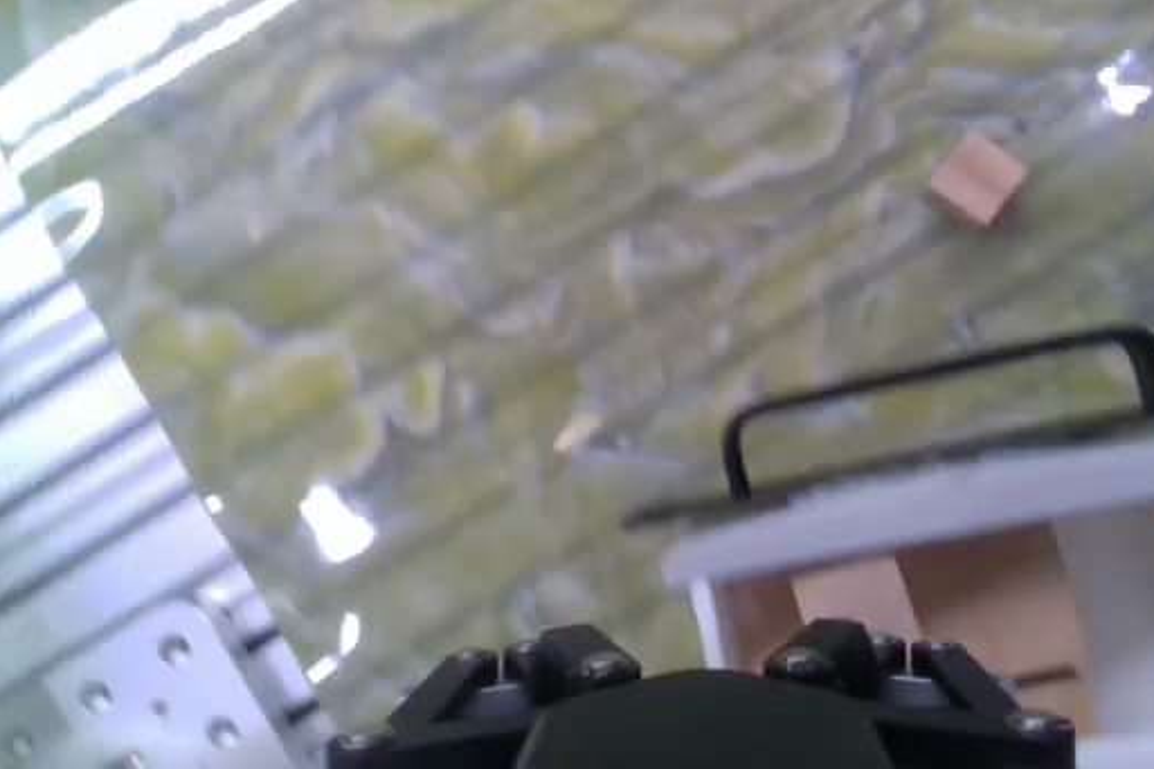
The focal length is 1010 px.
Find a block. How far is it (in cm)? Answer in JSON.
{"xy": [977, 176], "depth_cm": 43.2}
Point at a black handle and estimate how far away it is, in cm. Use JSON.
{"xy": [1143, 345], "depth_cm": 33.9}
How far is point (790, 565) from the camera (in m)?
0.315
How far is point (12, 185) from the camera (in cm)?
48.9
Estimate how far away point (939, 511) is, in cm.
30.8
